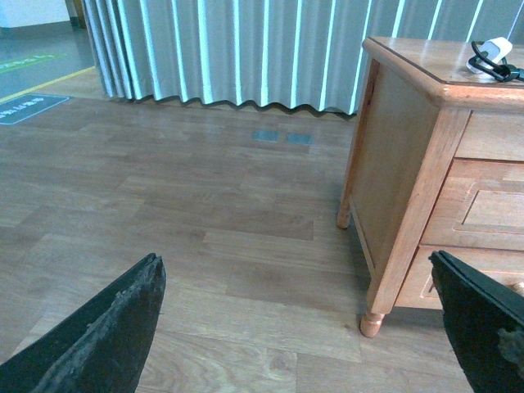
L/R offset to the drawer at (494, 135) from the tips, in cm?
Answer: About 27.9 cm right, I think.
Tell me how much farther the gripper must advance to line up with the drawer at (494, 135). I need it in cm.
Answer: 31.0 cm ahead.
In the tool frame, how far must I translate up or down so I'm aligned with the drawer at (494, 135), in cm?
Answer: Shift 6.3 cm down.
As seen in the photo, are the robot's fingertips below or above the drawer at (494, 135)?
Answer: The robot's fingertips appear below the drawer at (494, 135) in the photo.
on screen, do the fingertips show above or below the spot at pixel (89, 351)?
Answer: In the 2D image, the fingertips are above the spot at pixel (89, 351).
